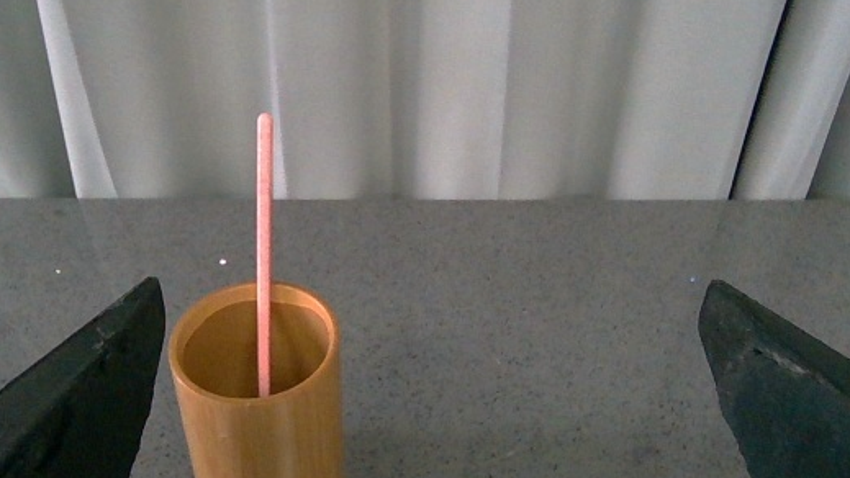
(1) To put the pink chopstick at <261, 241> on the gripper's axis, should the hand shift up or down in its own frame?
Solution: down
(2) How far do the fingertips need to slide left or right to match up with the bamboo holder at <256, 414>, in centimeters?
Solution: 5.6 to the left
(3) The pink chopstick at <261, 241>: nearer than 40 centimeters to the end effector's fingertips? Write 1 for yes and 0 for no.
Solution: 1
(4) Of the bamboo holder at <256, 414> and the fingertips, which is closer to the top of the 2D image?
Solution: the fingertips
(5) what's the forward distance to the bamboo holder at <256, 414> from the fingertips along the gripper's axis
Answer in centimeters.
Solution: 10.9
